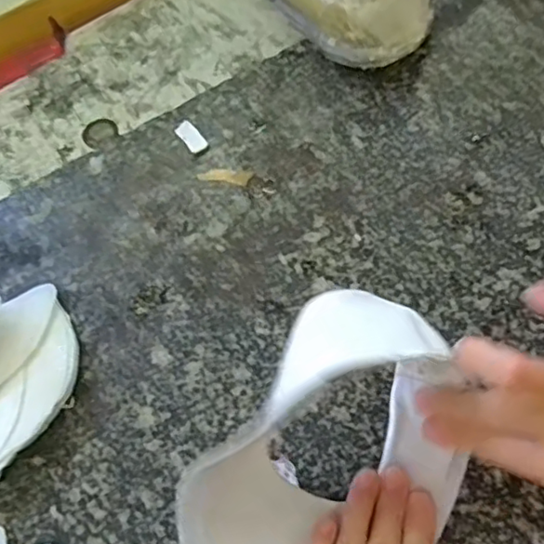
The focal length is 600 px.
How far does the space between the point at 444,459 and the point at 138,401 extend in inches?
6.68

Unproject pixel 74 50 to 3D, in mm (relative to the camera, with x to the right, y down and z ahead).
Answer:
(-147, -164, 494)

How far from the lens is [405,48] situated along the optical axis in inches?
15.36

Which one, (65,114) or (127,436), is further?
(65,114)

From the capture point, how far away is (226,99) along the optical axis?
0.417m

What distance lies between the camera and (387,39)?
38.6 cm

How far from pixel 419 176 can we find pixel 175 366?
18.6 centimetres

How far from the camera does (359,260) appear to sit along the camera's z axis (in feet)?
1.152

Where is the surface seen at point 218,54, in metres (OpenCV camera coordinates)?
(-0.037, -0.157, 0.468)

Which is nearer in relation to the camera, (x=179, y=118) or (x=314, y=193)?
(x=314, y=193)

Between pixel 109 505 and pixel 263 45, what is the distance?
33.6cm

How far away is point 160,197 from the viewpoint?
1.286ft

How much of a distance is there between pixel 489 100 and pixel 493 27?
2.36 inches

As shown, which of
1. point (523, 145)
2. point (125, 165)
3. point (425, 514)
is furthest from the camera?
point (125, 165)

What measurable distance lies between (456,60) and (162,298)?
0.804 ft

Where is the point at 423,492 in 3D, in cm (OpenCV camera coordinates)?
(7.5, 11.0, 28.2)

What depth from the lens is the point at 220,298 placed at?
355 millimetres

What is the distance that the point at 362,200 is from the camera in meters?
0.368

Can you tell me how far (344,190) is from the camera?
0.374m

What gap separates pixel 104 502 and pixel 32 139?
272 mm

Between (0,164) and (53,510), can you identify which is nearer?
(53,510)

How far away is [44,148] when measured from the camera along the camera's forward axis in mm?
456

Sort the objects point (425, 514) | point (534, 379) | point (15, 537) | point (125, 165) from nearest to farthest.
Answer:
point (534, 379) < point (425, 514) < point (15, 537) < point (125, 165)
